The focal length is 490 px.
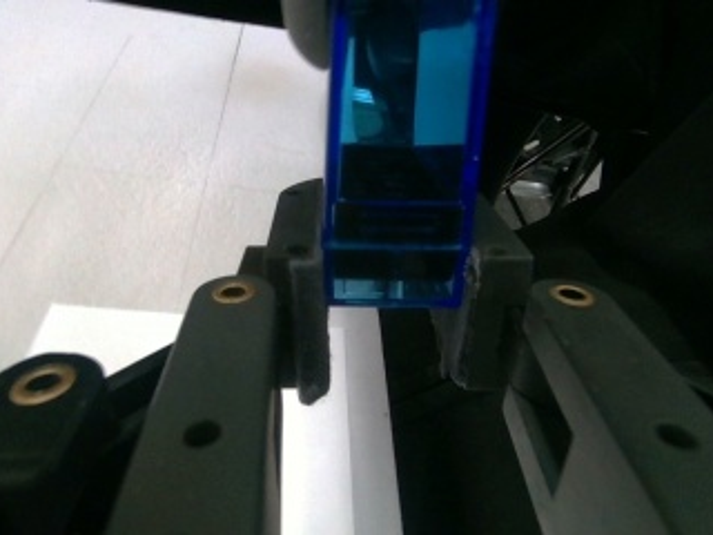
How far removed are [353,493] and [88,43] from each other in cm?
40.8

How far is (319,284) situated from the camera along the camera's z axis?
0.085 metres

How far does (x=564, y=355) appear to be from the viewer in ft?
0.221

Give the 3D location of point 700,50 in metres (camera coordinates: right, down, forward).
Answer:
(0.207, -0.131, 0.294)

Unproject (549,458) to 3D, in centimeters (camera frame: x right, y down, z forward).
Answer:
(3.0, 3.0, 7.6)

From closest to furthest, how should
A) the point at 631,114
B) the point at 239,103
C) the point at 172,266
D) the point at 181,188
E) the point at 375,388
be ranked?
1. the point at 375,388
2. the point at 172,266
3. the point at 181,188
4. the point at 631,114
5. the point at 239,103

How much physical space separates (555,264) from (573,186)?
0.649 m

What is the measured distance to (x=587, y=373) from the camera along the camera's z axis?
6.3cm

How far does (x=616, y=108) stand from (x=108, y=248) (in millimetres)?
344

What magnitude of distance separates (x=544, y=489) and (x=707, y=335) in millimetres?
275

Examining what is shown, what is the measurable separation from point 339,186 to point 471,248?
0.087 ft

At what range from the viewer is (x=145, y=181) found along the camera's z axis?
30.3 centimetres

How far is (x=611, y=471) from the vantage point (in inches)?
2.15

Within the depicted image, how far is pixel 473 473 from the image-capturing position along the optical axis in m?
0.230

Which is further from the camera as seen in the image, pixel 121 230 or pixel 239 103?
pixel 239 103

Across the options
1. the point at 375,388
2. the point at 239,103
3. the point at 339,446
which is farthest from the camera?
the point at 239,103

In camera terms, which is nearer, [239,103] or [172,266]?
[172,266]

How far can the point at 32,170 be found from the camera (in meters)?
0.289

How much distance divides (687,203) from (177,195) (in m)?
0.310

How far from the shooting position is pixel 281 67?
1.427 feet

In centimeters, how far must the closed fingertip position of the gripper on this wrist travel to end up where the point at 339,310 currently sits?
16.6

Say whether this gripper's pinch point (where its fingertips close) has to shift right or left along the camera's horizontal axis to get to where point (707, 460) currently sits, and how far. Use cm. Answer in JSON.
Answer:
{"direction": "right", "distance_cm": 3.5}

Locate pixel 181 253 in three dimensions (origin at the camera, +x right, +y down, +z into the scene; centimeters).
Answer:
(-10.0, -0.8, 27.2)

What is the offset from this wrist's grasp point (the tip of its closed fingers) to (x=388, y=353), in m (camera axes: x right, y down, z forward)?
(0.016, 0.053, 0.165)

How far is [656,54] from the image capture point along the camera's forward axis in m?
0.313

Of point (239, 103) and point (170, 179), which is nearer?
point (170, 179)

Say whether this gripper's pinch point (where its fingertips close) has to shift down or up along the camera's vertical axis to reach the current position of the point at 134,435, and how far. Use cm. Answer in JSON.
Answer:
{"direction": "down", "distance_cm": 2.8}
